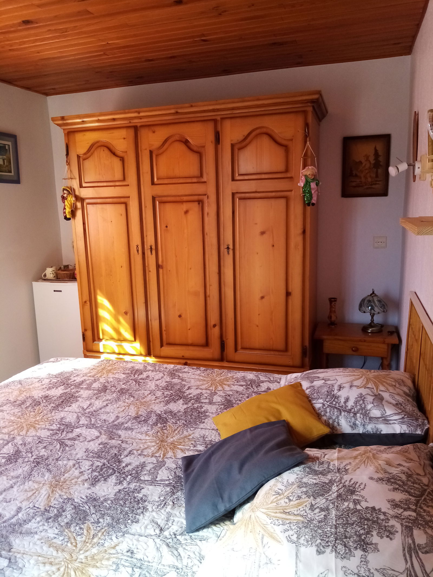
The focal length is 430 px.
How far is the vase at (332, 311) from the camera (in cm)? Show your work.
Edges: (332, 297), (332, 325)
Physical size: about 20.1 cm
Size in the image = 325 - 297 = 28 px
Distance from the camera = focal length * physical size / size in the image = 430 * 20.1 / 28 = 308.7 cm
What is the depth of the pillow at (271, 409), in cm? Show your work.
Edges: (221, 438), (312, 406)
Physical size: about 36.5 cm
Size in the image = sqrt((312 - 221)^2 + (438 - 406)^2) = 96 px
Distance from the camera = focal length * physical size / size in the image = 430 * 36.5 / 96 = 163.5 cm
